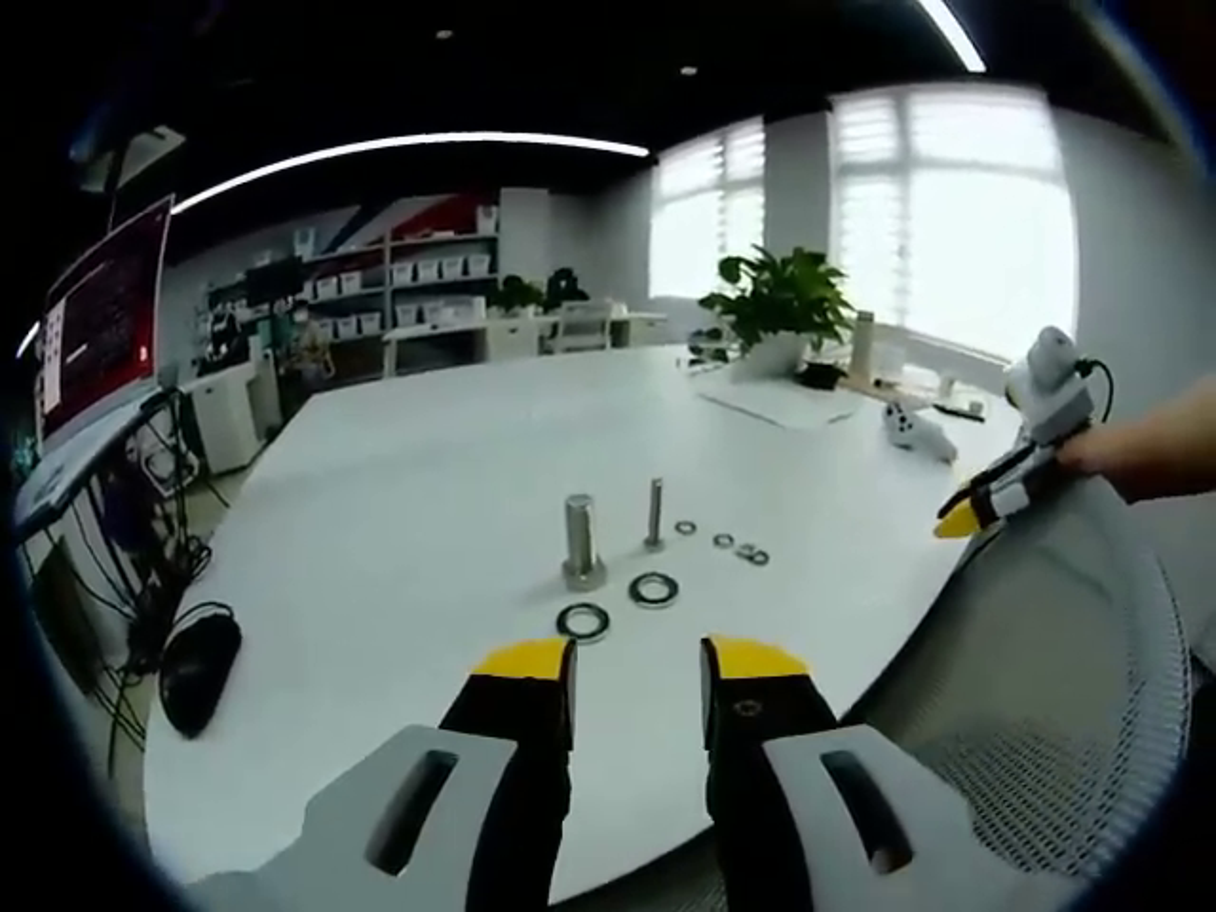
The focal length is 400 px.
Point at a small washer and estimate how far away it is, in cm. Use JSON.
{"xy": [643, 580], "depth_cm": 28.6}
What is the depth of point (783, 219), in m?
2.470
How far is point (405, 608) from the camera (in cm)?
24.1
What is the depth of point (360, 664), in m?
0.189
